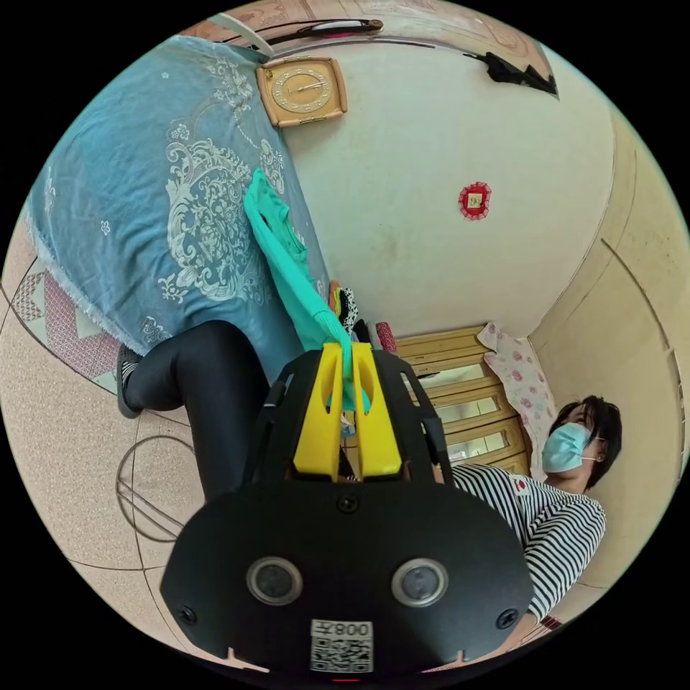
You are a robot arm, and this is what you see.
Q1. At what distance from the camera does the surface at x=470, y=346 appear? Answer in metres.
A1. 2.61 m.

Q2. How far do you reckon the surface at x=461, y=379 is from the surface at x=460, y=408? Answer in metres.
A2. 0.40 m.

Q3. What depth does the camera see the surface at x=514, y=368 at? Answer in metres.
A3. 2.25 m.

Q4. Which of the two, the surface at x=456, y=300 or the surface at x=396, y=200, is further from the camera?
A4. The surface at x=456, y=300.

Q5. How far is the surface at x=460, y=408 from me, looking through this camera? Answer in metres.
A5. 2.30 m.

Q6. Tell me the distance from the camera to the surface at x=399, y=322. Answer in metres.
A6. 2.69 m.

Q7. i need the depth for the surface at x=461, y=379
Answer in metres.
A7. 2.46 m.

